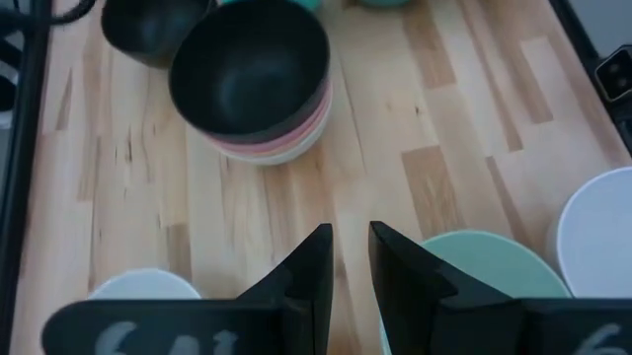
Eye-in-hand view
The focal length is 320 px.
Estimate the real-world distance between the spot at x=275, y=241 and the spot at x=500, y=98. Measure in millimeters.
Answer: Best guess: 313 millimeters.
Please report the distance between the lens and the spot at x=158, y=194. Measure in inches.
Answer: About 15.8 inches.
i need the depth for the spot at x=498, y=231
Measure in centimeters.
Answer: Around 33.3 centimeters.
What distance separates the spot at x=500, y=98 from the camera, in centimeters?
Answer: 37.6 centimeters from the camera.
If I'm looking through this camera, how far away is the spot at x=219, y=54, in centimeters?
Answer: 32.9 centimeters from the camera.
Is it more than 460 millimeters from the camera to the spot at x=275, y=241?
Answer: No.
